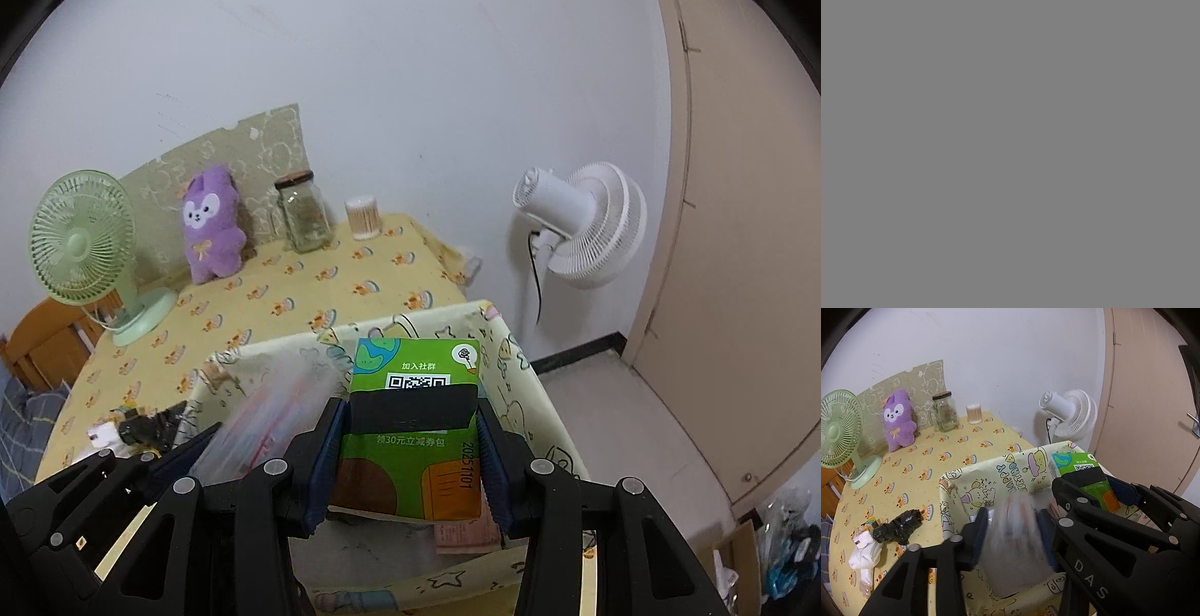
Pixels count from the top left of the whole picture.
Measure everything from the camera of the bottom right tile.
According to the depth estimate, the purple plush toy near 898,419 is 37 centimeters from the camera.
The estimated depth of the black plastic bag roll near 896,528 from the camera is 17 centimeters.
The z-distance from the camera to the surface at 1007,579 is 15 centimeters.
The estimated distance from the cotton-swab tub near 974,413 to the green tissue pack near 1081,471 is 47 centimeters.
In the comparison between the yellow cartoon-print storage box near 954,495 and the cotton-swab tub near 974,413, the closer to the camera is the yellow cartoon-print storage box.
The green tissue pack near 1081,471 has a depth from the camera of 12 centimeters.
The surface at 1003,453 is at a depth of 36 centimeters.
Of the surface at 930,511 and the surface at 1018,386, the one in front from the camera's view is the surface at 930,511.
